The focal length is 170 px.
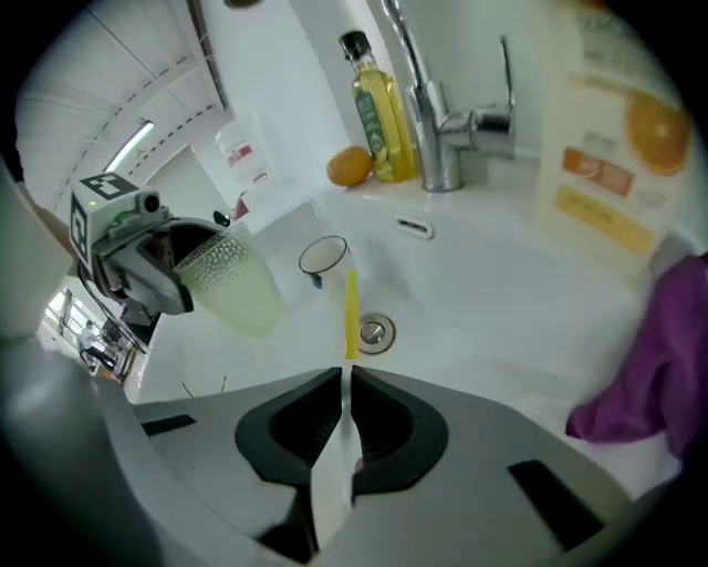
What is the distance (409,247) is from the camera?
0.628ft

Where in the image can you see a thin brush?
(350, 311)

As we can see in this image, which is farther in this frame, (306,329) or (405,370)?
(306,329)

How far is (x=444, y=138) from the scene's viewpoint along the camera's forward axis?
115 mm

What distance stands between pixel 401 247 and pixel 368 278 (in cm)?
10.6

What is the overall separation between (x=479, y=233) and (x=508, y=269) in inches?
1.42

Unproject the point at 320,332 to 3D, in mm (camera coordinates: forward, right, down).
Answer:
(252, -52, 76)

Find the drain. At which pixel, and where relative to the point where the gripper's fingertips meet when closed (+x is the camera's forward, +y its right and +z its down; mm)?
[376,330], offset (123, 40, 13)

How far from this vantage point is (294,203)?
1.274 ft

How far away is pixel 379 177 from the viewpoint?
0.739 ft

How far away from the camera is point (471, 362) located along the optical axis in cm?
15.1

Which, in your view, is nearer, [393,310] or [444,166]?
[444,166]

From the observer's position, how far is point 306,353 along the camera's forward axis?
237mm

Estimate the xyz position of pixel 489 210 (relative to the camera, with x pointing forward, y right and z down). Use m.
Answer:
(0.110, 0.114, -0.061)

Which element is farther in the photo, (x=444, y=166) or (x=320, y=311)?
(x=320, y=311)

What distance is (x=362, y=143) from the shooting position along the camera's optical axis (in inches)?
12.50

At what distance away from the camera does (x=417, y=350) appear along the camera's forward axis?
0.634 feet

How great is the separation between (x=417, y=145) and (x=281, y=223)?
1.056 feet

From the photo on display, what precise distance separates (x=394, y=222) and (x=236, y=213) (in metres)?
1.440
